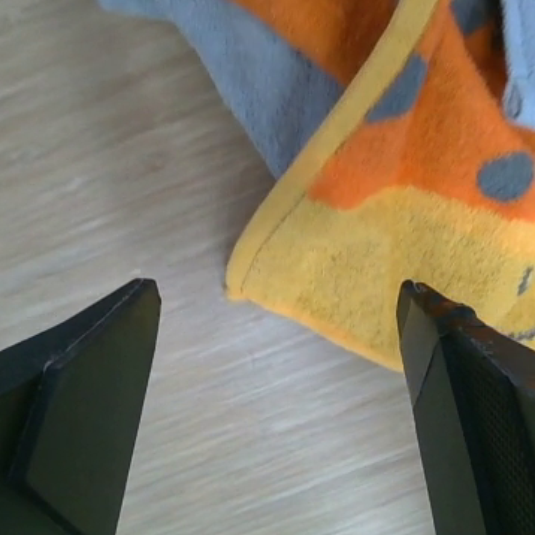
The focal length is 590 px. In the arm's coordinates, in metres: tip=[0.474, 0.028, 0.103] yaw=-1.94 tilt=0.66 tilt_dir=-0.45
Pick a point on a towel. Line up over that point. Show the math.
Towel: pixel (495, 102)
Spot straight below the gripper: (267, 234)
Gap right in the image: about 0.069 m
Gap up in the image: about 0.047 m
Image right, in the arm's axes = (cos(yaw), sin(yaw)) = (cos(-1.94), sin(-1.94)) = (-0.361, -0.933)
Image up, in the arm's axes = (-sin(yaw), cos(yaw)) = (0.933, -0.361)
Move = gap right * image right + gap up * image up = 0.069 * (-0.361, -0.933) + 0.047 * (0.933, -0.361) = (0.019, -0.081) m
New position = tip + move = (0.474, 0.028) + (0.019, -0.081) = (0.493, -0.053) m
Distance to move = sqrt(0.019^2 + (-0.081)^2) = 0.083 m
Already lined up (within 0.02 m)? 0.083 >= 0.02, so no
